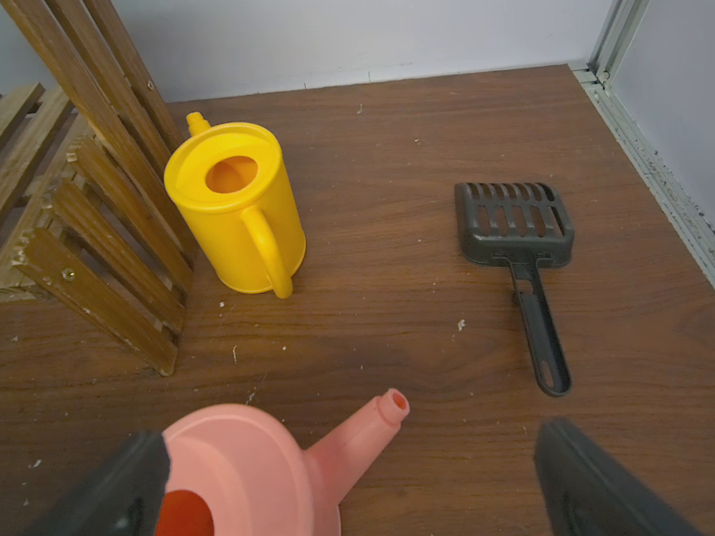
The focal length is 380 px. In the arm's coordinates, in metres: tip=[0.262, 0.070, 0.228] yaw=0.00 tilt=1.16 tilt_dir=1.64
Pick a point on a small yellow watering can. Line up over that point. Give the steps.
Small yellow watering can: pixel (239, 177)
Where the gripper would land: (392, 525)
Offset right in the image ≈ -0.107 m
Offset up in the image ≈ 0.217 m
Image right, in the arm's axes = (cos(yaw), sin(yaw)) = (cos(0.00), sin(0.00)) = (1.000, 0.000)
Image up, in the arm's axes = (-sin(yaw), cos(yaw)) = (0.000, 1.000)
Move = offset right · image right + offset up · image up = -0.107 · (1.000, 0.000) + 0.217 · (0.000, 1.000) = (-0.107, 0.217) m
New position = tip + move = (0.262, 0.070) + (-0.107, 0.217) = (0.155, 0.287) m
Distance to move = √((-0.107)² + 0.217²) = 0.242 m
Already lined up (within 0.02 m)? 0.242 ≥ 0.02, so no
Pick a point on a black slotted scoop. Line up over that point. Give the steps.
Black slotted scoop: pixel (516, 231)
Where the gripper would land: (392, 525)
Offset right in the image ≈ 0.126 m
Offset up in the image ≈ 0.194 m
Image right, in the arm's axes = (cos(yaw), sin(yaw)) = (cos(0.00), sin(0.00)) = (1.000, 0.000)
Image up, in the arm's axes = (-sin(yaw), cos(yaw)) = (0.000, 1.000)
Move = offset right · image right + offset up · image up = 0.126 · (1.000, 0.000) + 0.194 · (0.000, 1.000) = (0.126, 0.194) m
New position = tip + move = (0.262, 0.070) + (0.126, 0.194) = (0.388, 0.264) m
Distance to move = √(0.126² + 0.194²) = 0.231 m
Already lined up (within 0.02 m)? 0.231 ≥ 0.02, so no
